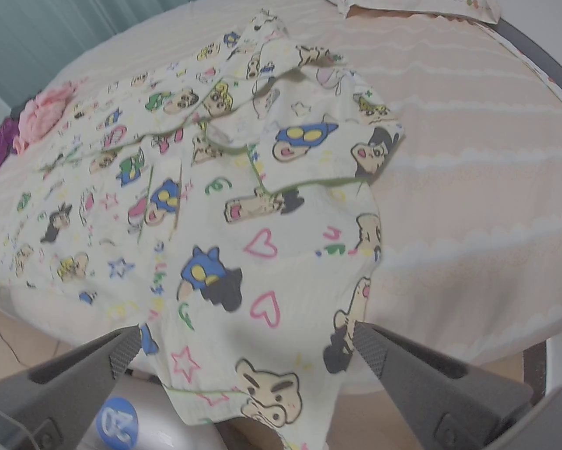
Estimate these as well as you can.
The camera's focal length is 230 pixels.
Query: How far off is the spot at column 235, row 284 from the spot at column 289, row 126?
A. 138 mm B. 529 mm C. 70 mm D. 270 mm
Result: A.
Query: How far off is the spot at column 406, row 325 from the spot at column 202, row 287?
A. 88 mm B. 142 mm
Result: B.
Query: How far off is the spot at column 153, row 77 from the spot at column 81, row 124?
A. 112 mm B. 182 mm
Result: B.
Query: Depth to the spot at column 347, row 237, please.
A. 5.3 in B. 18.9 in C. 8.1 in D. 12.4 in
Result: A.
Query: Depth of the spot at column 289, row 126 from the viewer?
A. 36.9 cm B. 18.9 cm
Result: B.
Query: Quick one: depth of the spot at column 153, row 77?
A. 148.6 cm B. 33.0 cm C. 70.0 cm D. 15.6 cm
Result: B.
